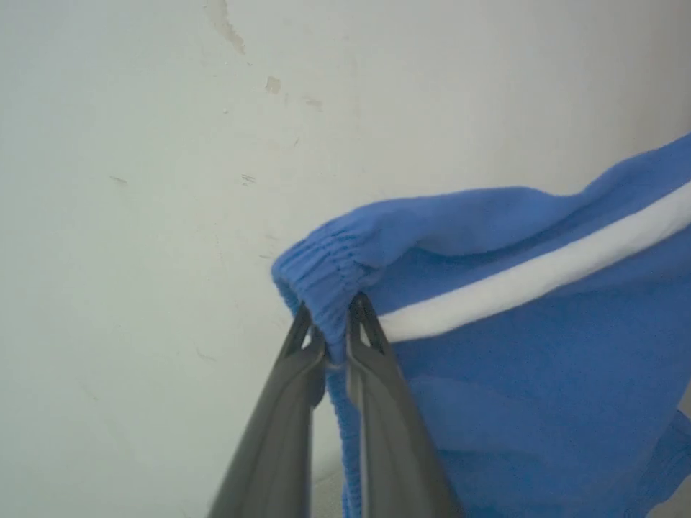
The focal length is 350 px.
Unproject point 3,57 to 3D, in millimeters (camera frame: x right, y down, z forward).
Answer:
(-282, -168, 282)

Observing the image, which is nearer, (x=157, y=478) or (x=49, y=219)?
(x=49, y=219)

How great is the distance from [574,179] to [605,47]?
8.54 inches

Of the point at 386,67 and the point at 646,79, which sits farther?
the point at 646,79

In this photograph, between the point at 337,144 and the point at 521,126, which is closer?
the point at 337,144

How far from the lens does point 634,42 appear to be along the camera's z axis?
59.1cm

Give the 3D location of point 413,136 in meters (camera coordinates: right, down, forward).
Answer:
(0.090, -0.164, 0.478)

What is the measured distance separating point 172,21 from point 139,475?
21.05 inches

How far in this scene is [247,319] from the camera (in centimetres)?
45.0

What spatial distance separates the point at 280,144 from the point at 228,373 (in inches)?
11.72

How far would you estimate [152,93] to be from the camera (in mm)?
340

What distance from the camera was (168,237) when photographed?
0.384m

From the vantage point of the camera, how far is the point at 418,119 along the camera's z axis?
0.473 m

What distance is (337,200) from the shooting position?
0.458 metres

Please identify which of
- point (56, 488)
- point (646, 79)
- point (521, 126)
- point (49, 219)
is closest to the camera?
point (49, 219)

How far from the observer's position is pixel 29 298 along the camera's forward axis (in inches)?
13.54

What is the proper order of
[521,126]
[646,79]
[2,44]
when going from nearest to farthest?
1. [2,44]
2. [521,126]
3. [646,79]

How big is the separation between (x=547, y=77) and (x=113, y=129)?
0.597m

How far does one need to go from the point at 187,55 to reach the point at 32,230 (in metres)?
0.224

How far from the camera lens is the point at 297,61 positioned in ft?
1.271

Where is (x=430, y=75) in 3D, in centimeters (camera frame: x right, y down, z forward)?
(10.9, -23.7, 46.1)

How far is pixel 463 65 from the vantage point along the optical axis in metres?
0.478

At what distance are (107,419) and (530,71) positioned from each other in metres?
0.746
